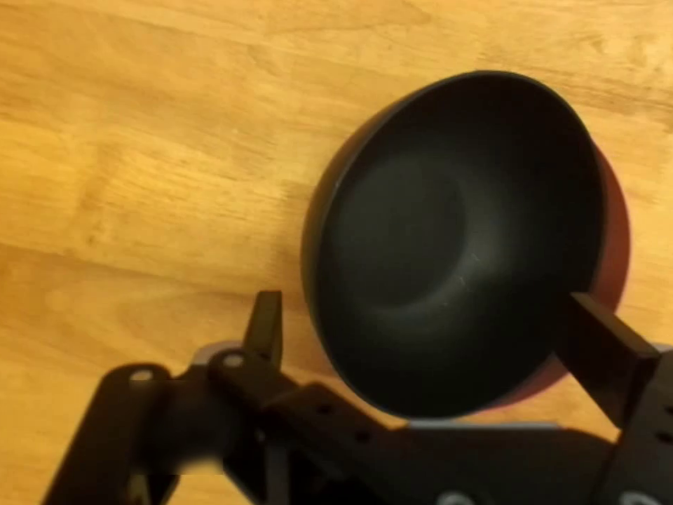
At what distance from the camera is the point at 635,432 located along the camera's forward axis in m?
0.086

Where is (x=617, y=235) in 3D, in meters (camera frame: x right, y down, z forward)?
(0.152, -0.009, 0.282)

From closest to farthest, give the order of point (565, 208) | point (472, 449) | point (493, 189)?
point (472, 449) → point (565, 208) → point (493, 189)

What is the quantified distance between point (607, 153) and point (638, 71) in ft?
0.171

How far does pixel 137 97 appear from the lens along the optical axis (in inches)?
12.43

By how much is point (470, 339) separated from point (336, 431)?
0.806 feet

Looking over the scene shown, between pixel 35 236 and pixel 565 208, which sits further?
pixel 35 236

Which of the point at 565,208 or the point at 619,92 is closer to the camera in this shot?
the point at 565,208

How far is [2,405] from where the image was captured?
1.095 feet

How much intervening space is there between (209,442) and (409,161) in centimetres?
22.9

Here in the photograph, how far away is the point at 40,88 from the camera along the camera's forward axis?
1.028 ft

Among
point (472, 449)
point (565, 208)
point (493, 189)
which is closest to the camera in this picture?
point (472, 449)

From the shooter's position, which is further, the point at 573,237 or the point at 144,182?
the point at 144,182

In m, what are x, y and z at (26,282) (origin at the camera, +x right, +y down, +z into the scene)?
(-0.199, 0.019, 0.326)

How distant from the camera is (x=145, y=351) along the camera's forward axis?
0.333 meters

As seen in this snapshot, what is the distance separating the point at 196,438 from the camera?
0.112 metres

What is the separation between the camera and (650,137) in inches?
12.87

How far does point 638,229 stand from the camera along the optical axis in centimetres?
33.3

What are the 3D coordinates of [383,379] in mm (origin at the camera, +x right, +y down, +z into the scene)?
(26, 71, 287)

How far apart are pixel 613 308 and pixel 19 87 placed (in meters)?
0.370

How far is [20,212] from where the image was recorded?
0.321m

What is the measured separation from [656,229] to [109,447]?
0.349 m

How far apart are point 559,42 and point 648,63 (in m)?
0.057
